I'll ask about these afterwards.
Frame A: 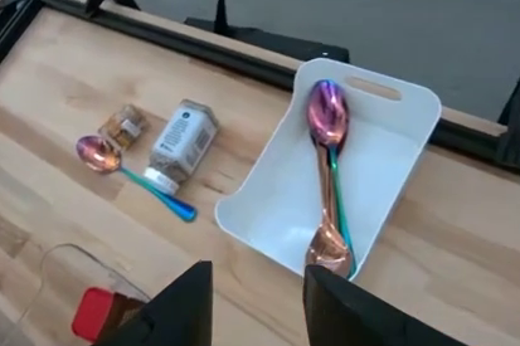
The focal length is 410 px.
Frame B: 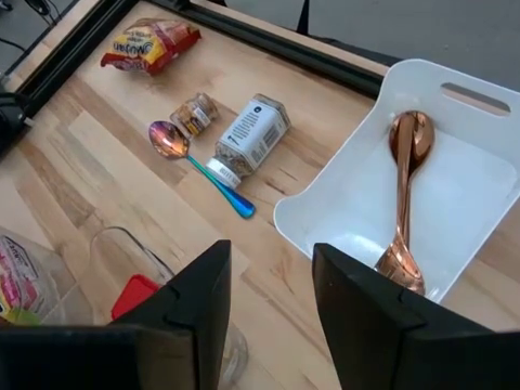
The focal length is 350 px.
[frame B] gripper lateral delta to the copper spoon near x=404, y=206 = Right: 5 in.
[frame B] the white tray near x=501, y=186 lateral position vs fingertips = Right: 9 in.
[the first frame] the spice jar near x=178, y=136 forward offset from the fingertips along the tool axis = 15 in.
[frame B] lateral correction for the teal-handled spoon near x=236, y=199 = Left.
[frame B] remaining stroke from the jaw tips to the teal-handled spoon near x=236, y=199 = 11 in.
